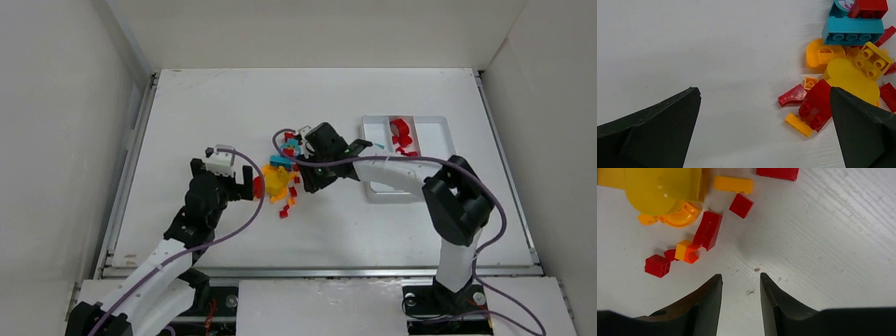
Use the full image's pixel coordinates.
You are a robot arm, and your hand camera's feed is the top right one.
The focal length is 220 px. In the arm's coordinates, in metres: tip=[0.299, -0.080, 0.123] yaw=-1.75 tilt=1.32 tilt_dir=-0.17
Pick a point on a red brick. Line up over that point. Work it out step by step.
Red brick: at (868, 6)
Where the gripper would land: (768, 123)
Error right in the picture ≈ 0.113 m
Error up in the picture ≈ 0.114 m
Picture right, in the arm's axes = (cos(yaw), sin(yaw)) = (cos(-1.75), sin(-1.75)) = (-0.178, -0.984)
Picture up, in the arm's axes = (-sin(yaw), cos(yaw)) = (0.984, -0.178)
Move = error right · picture right + error up · picture up = 0.113 · (-0.178, -0.984) + 0.114 · (0.984, -0.178) = (0.092, -0.131) m
New position = tip + move = (0.299, -0.080) + (0.092, -0.131) = (0.391, -0.211) m
Distance to move = √(0.092² + (-0.131)²) = 0.160 m
Lined up already (within 0.02 m)? 0.160 ≥ 0.02, so no
